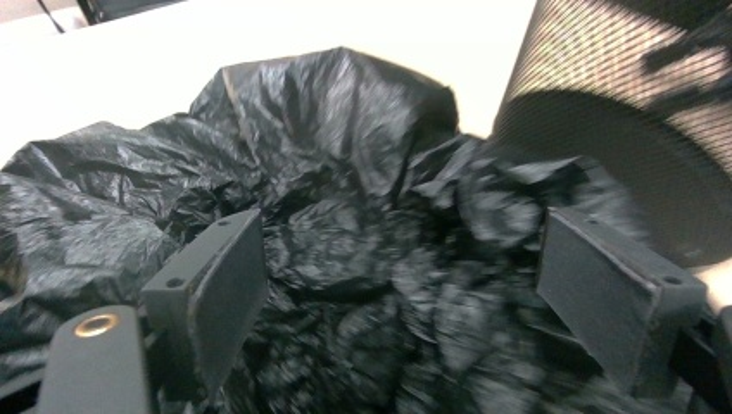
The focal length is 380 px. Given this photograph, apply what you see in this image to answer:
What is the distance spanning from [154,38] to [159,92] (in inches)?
3.82

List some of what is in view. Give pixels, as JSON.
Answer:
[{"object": "bag", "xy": [346, 173]}, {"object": "wastebasket", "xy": [624, 112]}]

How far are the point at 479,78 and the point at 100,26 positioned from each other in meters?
0.414

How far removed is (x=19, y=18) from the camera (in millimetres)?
1098

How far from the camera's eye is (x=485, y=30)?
455mm

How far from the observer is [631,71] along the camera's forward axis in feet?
0.703

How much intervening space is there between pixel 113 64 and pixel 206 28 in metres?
0.106

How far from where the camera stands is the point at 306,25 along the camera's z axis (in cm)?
43.5

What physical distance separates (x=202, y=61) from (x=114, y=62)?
8.4cm

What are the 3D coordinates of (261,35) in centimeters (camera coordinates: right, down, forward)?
(-11.7, -19.2, 41.6)

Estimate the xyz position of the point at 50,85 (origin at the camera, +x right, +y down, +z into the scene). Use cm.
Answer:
(-29.1, -11.3, 34.3)

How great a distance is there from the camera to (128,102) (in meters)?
0.336

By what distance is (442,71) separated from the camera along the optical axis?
394 millimetres

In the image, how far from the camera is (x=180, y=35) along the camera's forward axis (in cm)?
40.7

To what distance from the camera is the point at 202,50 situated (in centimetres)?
39.2
